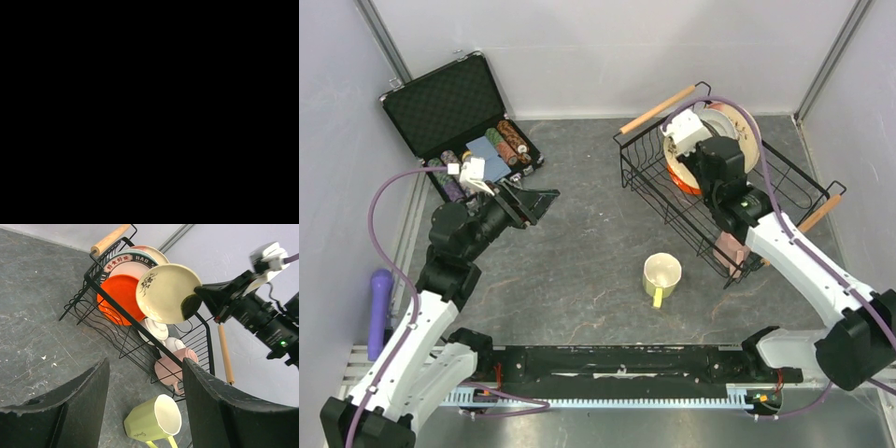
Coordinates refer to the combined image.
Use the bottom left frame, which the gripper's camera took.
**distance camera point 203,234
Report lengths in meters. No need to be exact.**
Close to 0.84 meters.

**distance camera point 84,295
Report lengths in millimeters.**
It's about 578 millimeters away.

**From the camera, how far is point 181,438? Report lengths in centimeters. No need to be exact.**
57 centimeters, roughly.

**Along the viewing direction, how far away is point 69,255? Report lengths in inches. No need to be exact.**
It's roughly 24 inches from the lens.

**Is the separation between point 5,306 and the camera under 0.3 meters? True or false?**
False

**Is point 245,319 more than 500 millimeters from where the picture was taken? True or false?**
False

